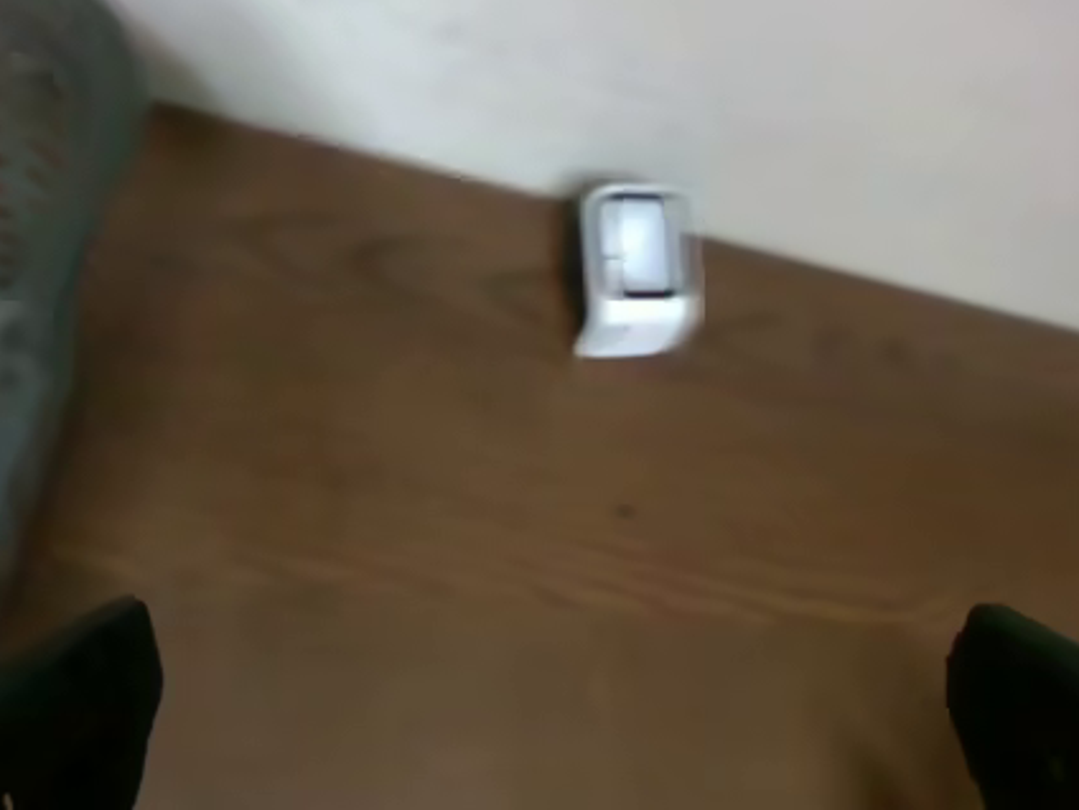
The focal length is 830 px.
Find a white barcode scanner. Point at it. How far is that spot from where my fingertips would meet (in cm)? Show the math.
Where the fingertips would meet: pixel (540, 646), depth ≈ 9.5 cm
White barcode scanner: pixel (640, 261), depth ≈ 65.1 cm
Ahead = object depth - fingertip depth = 65.1 - 9.5 = 55.6 cm
Right of the fingertips ≈ 7.3 cm
Down from the fingertips ≈ -10.6 cm
Straight-line distance = sqrt(ahead^2 + right^2 + down^2) = sqrt(55.6^2 + 7.3^2 + (-10.6)^2) = 57.1 cm
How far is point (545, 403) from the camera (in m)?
0.653
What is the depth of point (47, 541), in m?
0.486
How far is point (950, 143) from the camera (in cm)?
66.6
